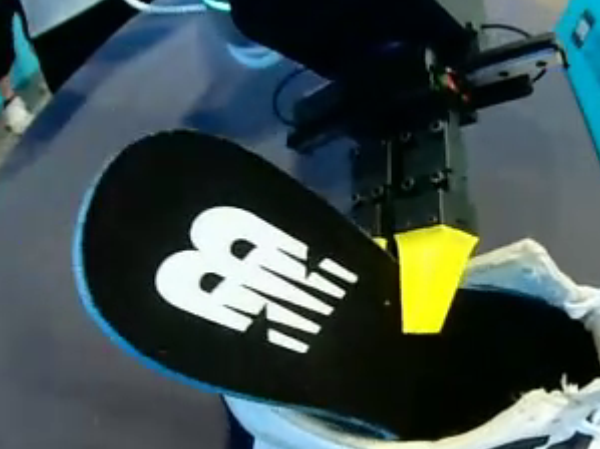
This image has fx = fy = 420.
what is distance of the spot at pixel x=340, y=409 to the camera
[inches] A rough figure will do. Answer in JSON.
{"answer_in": 5}

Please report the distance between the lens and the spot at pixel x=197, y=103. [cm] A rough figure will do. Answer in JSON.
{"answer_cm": 41}

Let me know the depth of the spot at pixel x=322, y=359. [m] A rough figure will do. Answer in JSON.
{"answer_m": 0.12}

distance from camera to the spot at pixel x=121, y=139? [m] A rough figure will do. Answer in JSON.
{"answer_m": 0.38}

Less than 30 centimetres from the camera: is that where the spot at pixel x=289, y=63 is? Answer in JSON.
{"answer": false}

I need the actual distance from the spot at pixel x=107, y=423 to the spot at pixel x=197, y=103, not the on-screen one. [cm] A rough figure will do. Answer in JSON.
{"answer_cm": 30}

